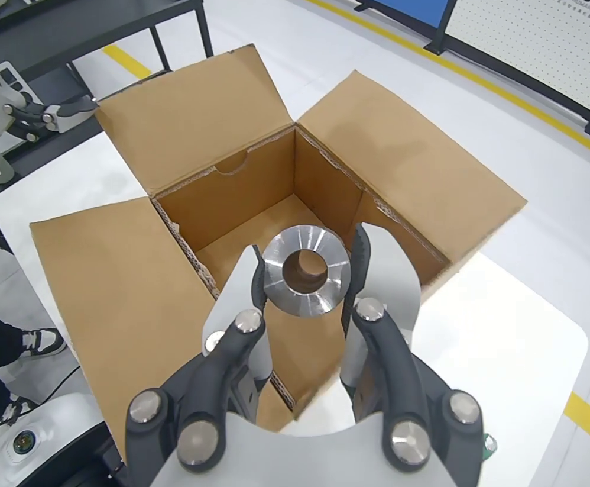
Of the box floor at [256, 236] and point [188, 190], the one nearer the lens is point [188, 190].
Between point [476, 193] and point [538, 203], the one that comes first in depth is point [476, 193].
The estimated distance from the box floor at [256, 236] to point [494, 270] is four hundred twenty-eight millimetres.
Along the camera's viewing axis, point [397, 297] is ninety-one millimetres out.
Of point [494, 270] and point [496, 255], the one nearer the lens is point [494, 270].
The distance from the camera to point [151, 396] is seventy-seven millimetres.
